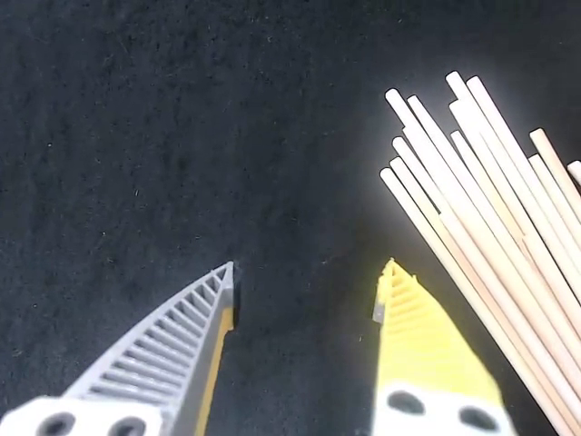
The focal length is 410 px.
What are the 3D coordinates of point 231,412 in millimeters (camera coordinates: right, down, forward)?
(-25, 100, 207)

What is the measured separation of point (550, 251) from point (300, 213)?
4.59 inches

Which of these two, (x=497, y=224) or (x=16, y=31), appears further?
(x=16, y=31)

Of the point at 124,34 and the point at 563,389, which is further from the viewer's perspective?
the point at 124,34

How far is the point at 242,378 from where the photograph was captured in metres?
0.208

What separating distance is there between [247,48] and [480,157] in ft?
0.428

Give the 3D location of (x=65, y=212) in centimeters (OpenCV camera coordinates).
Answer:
(-11.8, 0.0, 22.9)

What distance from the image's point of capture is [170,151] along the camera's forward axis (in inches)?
8.75

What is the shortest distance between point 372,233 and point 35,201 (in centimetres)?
18.5

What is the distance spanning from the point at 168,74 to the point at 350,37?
9.9 cm

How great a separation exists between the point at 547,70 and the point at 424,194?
0.083 meters

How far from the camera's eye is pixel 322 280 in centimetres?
20.5

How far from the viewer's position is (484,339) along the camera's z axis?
0.192 m

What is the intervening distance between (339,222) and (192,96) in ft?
0.340

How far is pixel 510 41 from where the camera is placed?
201mm

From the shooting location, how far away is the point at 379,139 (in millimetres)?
206

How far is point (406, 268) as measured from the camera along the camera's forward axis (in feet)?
0.656

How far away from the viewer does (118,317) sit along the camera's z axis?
8.64 inches

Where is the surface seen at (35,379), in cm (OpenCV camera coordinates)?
(-13.3, 9.0, 22.4)

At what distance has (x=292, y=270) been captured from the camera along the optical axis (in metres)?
0.208
